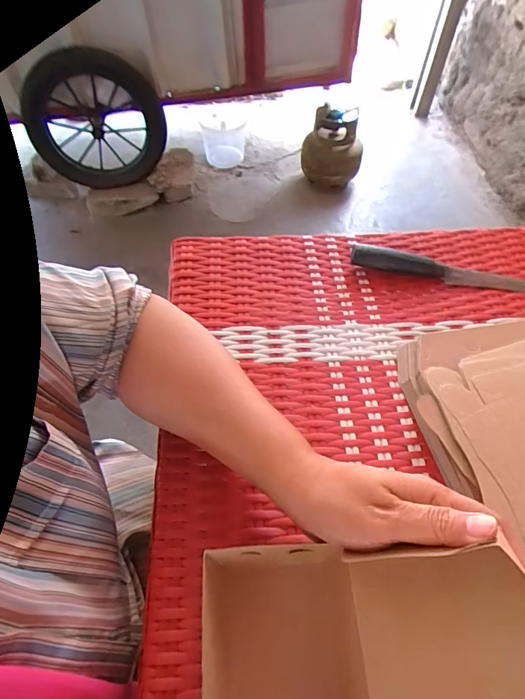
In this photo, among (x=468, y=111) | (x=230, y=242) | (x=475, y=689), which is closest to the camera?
(x=475, y=689)

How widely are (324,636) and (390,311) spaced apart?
1.031 feet

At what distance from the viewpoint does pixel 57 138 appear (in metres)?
1.566

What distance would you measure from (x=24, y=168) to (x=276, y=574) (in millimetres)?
1817

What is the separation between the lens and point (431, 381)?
38.1cm

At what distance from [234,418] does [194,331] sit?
3.49 inches

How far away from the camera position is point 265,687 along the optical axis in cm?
26.9

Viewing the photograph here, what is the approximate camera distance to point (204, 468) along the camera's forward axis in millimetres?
359

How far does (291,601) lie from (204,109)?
211.8 cm

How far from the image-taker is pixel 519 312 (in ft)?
1.525

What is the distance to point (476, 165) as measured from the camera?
193.3 cm

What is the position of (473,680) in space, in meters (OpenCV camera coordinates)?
(0.107, 0.168, 0.211)

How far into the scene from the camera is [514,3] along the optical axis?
65.58 inches

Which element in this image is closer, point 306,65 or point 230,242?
point 230,242

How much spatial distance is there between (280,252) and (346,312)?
0.377ft

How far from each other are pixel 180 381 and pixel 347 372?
0.585 feet

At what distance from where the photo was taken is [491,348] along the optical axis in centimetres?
40.4

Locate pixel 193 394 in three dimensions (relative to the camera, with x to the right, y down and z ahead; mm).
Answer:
(-53, 35, 320)

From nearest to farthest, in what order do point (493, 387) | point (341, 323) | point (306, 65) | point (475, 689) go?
point (475, 689) → point (493, 387) → point (341, 323) → point (306, 65)

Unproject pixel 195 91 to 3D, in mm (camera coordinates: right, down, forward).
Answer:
(-245, -948, 1528)

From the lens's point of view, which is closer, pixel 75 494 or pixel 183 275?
pixel 75 494

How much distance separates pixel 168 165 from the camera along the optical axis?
5.477 ft

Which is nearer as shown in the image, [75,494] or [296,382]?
[75,494]
